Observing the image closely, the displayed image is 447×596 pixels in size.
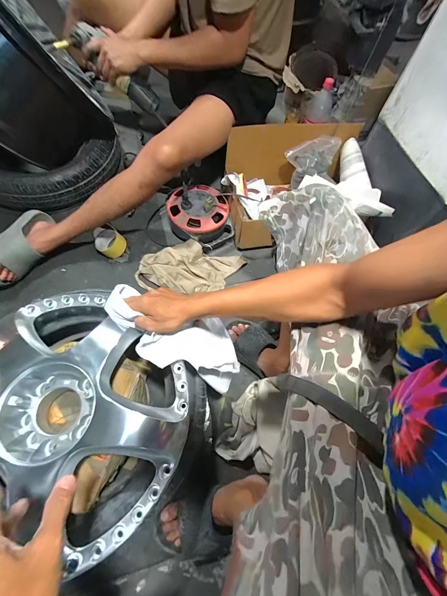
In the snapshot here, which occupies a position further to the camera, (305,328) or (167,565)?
(167,565)

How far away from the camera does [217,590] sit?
53.0 cm

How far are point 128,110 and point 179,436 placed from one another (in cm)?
143.2

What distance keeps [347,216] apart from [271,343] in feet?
1.214

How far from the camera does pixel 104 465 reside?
0.446 m

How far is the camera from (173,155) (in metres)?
0.641

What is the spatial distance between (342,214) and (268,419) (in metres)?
0.463

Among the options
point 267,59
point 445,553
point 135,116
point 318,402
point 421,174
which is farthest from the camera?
point 135,116

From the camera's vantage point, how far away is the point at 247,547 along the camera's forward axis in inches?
12.97

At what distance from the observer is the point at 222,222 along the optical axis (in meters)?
0.863

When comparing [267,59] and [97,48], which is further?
[267,59]

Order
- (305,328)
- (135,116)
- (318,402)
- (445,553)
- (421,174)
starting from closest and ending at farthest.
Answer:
(445,553) < (318,402) < (305,328) < (421,174) < (135,116)

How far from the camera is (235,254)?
90.1 cm

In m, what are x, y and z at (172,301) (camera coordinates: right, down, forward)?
(-0.085, 0.006, 0.433)

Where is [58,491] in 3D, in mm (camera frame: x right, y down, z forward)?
(-161, 188, 252)

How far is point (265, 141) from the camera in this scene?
0.842 metres

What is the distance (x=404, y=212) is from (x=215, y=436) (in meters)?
0.816

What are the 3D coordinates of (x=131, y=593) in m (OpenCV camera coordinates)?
(-0.185, 0.595, 0.521)

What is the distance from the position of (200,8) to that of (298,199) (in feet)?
2.083

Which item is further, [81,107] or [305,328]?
[81,107]

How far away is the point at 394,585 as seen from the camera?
24.6cm

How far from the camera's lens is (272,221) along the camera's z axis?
0.532 m

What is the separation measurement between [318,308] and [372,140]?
77.6 cm
